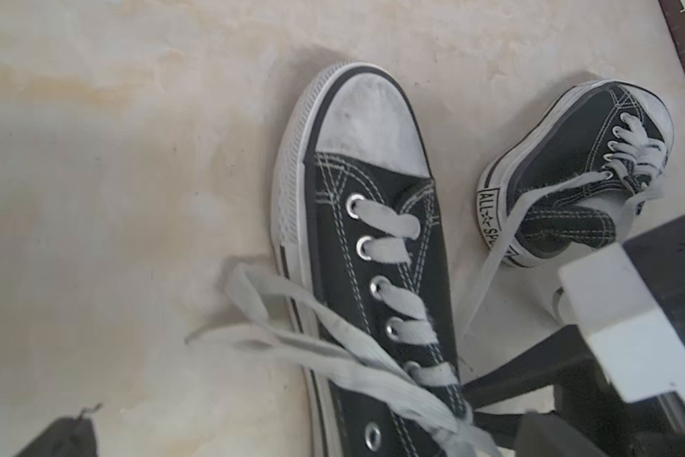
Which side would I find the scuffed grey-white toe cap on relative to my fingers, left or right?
right
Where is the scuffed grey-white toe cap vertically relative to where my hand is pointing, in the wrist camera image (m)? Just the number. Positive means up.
0.008
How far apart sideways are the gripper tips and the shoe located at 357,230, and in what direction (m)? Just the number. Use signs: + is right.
0.026
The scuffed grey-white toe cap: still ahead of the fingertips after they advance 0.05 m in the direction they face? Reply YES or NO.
YES.
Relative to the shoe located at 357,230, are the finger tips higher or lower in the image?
Lower.
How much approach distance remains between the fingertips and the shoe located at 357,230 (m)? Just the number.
0.092
